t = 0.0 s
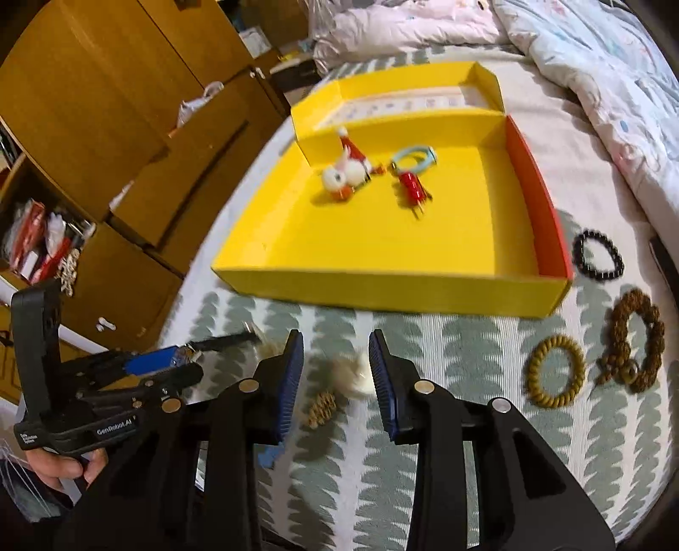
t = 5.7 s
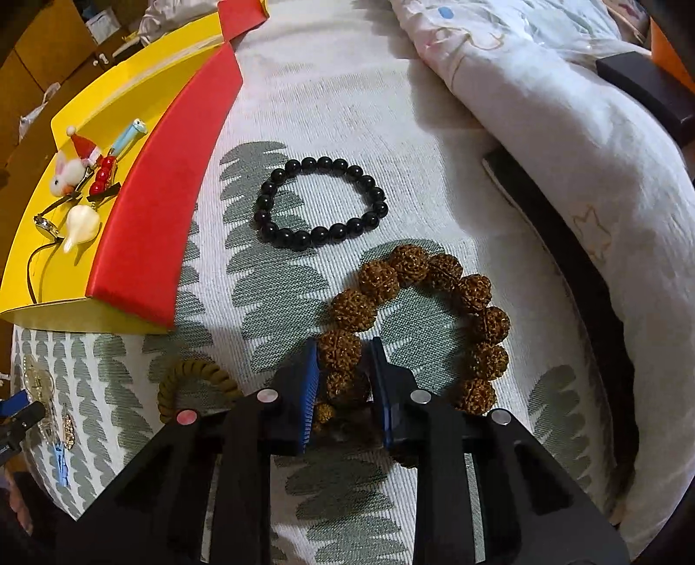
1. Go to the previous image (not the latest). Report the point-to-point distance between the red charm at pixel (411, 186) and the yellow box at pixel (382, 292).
13.8 centimeters
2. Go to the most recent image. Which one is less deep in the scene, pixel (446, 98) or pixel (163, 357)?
pixel (163, 357)
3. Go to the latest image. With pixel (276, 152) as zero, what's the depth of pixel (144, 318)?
-6.3 centimeters
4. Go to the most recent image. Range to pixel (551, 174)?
10.7 centimeters
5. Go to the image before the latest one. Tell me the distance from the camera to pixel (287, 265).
30.6 centimeters
